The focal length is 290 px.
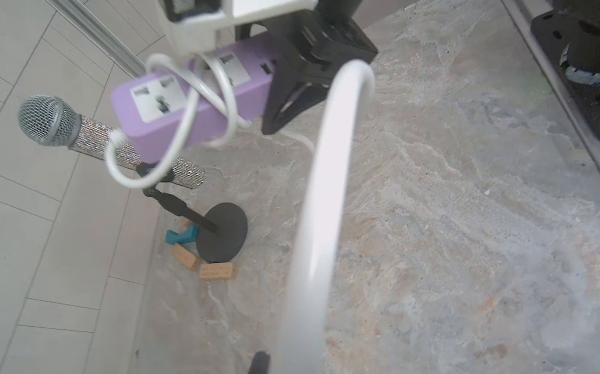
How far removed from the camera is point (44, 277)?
0.43 metres

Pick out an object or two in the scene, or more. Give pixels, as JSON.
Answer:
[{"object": "white cord", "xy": [319, 199]}]

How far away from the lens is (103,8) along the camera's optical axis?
0.59 m

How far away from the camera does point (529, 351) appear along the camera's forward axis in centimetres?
31.4

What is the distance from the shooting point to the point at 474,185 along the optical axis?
1.328ft

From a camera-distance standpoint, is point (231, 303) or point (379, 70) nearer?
point (231, 303)

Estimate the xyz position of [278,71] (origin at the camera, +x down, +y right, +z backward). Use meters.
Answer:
(-0.080, -0.017, -0.218)

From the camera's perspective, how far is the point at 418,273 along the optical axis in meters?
0.38

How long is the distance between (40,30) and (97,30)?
0.377 ft

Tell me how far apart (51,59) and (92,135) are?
356 millimetres

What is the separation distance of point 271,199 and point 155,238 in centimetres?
29.7

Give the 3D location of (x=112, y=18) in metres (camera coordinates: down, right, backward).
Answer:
(-0.346, -0.414, -0.613)

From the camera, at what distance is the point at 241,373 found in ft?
1.37

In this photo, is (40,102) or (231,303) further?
(231,303)

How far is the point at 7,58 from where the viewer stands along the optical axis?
17.81 inches

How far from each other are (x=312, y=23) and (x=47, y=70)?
58.1cm

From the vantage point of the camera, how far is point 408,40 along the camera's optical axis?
0.56m

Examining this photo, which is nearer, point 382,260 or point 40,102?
point 40,102
